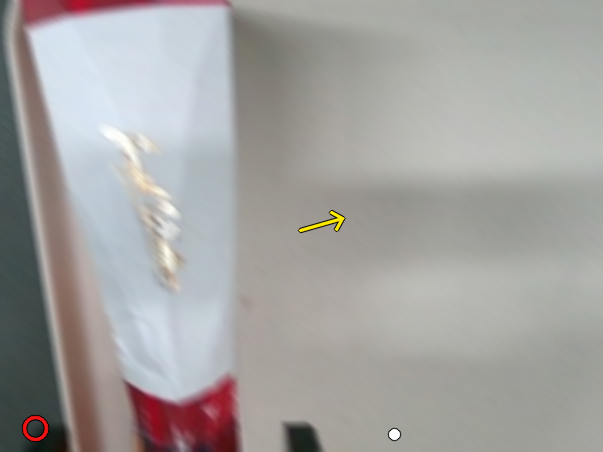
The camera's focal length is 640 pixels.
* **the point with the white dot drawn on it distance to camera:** 9.7 inches.
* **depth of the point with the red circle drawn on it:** 9.0 inches.
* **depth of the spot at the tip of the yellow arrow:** 9.1 inches.
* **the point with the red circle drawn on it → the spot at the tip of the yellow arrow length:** 5.5 inches.
